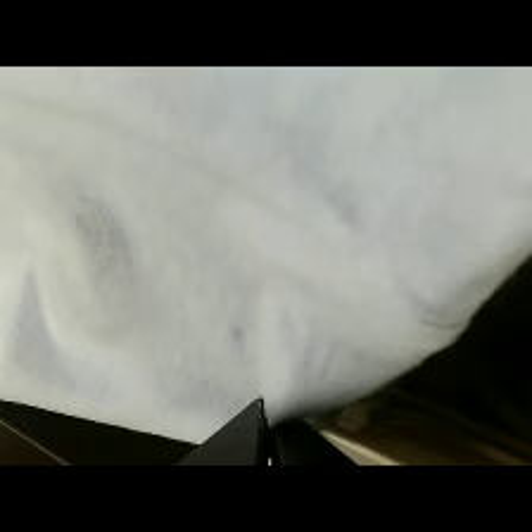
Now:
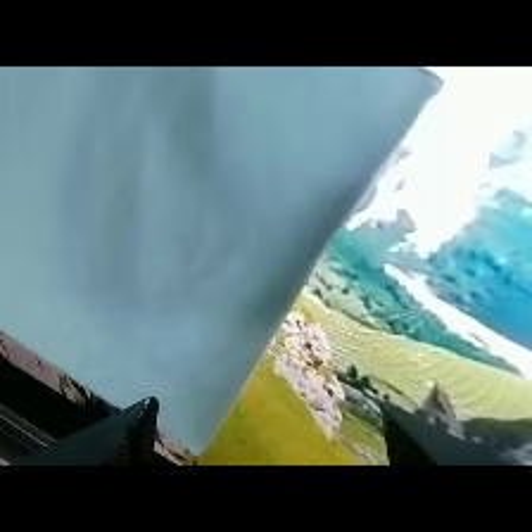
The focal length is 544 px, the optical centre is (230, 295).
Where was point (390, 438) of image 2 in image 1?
on the gripper
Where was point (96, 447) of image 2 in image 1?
on the gripper
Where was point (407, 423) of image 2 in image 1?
on the gripper
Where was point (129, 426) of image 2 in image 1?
on the gripper
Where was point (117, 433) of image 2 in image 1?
on the gripper
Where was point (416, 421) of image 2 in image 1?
on the gripper
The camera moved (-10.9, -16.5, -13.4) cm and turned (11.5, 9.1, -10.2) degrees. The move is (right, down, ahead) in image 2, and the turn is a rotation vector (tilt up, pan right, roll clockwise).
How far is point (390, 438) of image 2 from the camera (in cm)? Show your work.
In image 1: it moves with the camera, so can't triangulate
Depth ≈ 15.4 cm
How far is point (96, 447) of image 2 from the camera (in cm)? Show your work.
In image 1: it moves with the camera, so can't triangulate
Depth ≈ 12.3 cm
